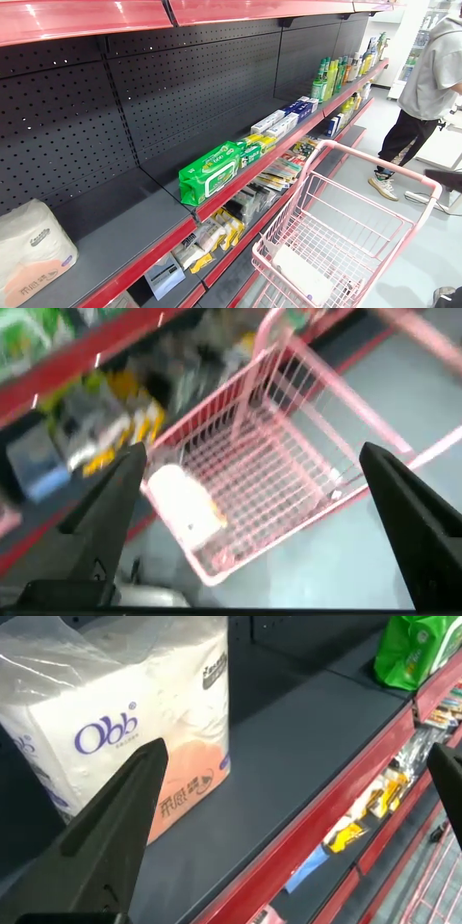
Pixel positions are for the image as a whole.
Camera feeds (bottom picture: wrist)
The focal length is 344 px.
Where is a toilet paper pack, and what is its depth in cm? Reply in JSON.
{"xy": [117, 710], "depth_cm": 21.3}
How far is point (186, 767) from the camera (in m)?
0.29
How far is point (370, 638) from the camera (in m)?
0.63
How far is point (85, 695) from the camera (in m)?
0.19
